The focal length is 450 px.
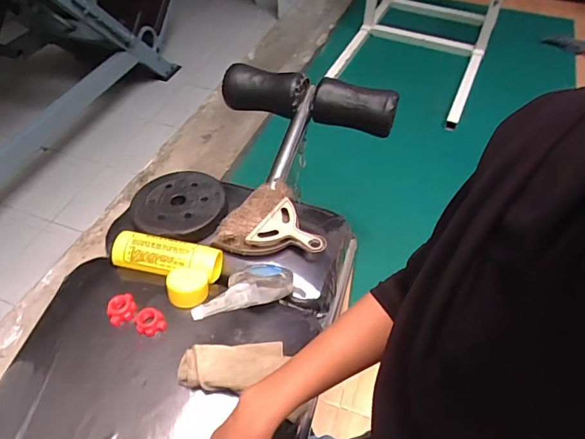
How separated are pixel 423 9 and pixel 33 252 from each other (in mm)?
2106

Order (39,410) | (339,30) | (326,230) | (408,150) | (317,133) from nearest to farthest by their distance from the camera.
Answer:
1. (39,410)
2. (326,230)
3. (317,133)
4. (408,150)
5. (339,30)

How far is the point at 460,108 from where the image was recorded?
1.922 metres

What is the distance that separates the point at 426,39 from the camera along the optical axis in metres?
2.122

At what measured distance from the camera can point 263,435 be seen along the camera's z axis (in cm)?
41.5

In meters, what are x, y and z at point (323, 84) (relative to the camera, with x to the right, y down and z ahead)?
(0.082, -0.355, 1.184)

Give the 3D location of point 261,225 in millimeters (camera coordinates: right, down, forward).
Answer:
(-58, 11, 834)

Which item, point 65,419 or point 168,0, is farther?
point 168,0

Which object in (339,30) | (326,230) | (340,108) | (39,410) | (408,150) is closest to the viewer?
(39,410)

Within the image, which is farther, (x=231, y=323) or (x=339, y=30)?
(x=339, y=30)

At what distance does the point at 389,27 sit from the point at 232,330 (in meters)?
1.901

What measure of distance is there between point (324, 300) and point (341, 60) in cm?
157.0

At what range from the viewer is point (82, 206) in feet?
6.646

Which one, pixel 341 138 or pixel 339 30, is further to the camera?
pixel 339 30

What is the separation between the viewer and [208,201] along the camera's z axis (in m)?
0.862

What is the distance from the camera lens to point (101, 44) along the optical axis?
2.387 m

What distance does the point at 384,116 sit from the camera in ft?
3.800

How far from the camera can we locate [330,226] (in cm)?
98.5

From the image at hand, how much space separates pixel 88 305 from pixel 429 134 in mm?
1565

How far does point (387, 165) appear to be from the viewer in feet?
6.044

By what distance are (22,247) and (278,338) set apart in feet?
5.273

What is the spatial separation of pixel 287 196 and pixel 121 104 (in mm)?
1875

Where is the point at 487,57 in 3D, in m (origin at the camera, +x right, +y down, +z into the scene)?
(0.884, -0.734, 2.035)
